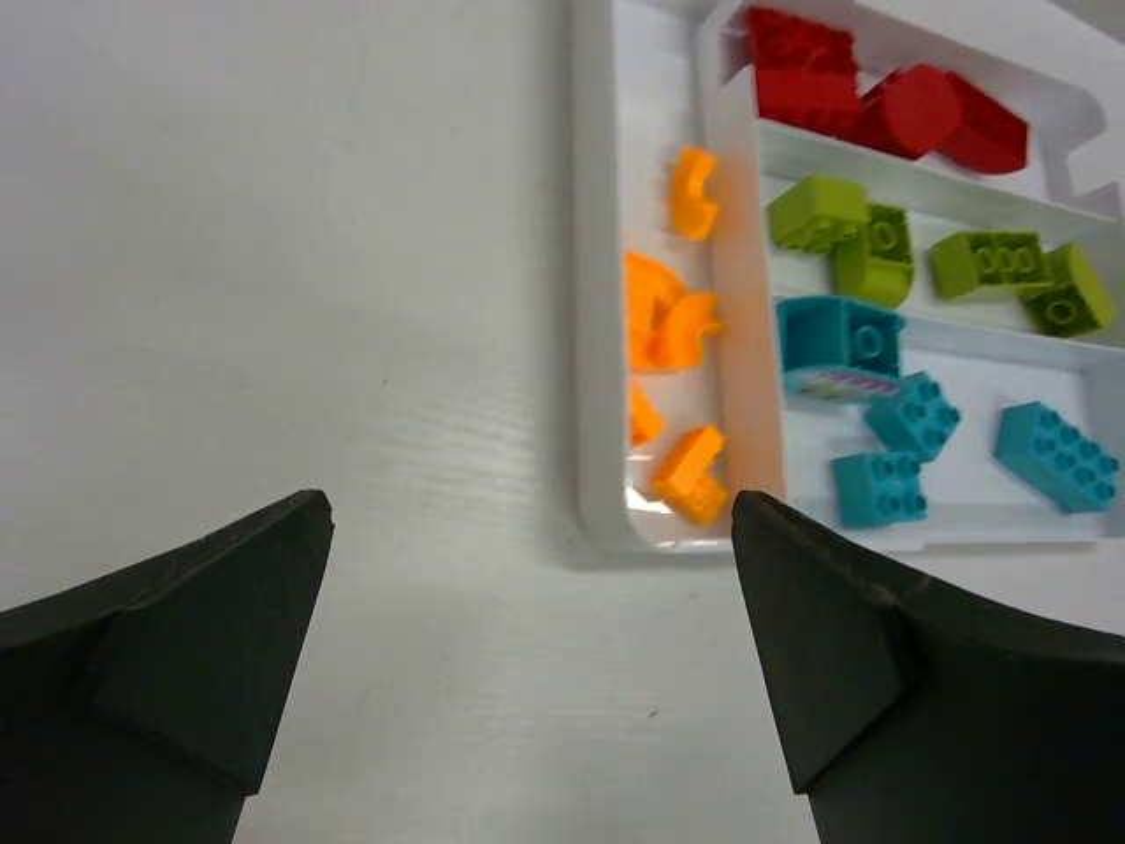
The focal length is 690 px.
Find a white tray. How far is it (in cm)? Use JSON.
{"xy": [681, 88], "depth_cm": 32.7}
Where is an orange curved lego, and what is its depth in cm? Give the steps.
Pixel: (693, 211)
Endpoints: (695, 148), (695, 238)
Size in pixels = 238 − 148 = 90 px
Physical size ≈ 4.0 cm
Distance = focal length × physical size / size in pixels = 690 × 4.0 / 90 = 30.7 cm
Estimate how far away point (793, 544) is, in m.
0.114
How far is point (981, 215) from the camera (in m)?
0.379
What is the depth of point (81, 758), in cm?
7.4
